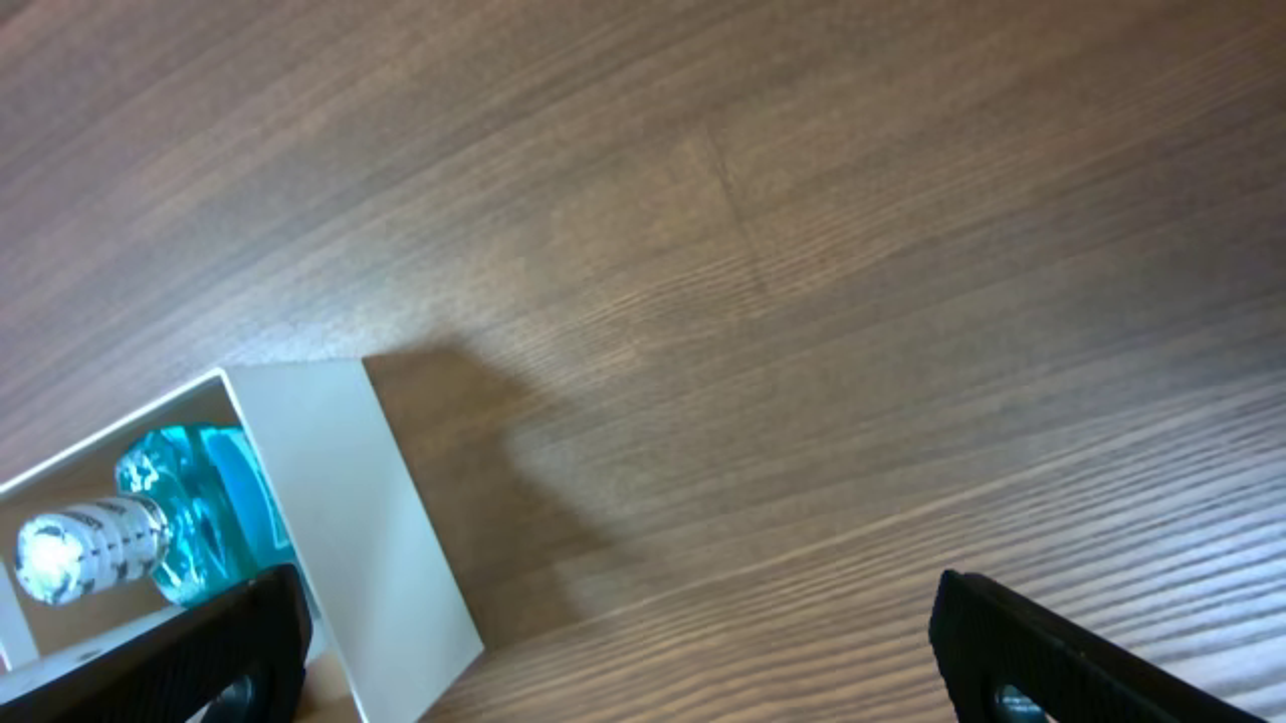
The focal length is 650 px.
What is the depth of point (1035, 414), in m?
0.31
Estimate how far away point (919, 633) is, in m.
0.33
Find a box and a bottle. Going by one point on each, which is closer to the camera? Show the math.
Box: at (394, 629), depth: about 31.4 cm
Bottle: at (189, 529), depth: about 25.3 cm
Comparison: 25.3 < 31.4
Closer: bottle
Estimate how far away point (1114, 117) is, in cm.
29.9
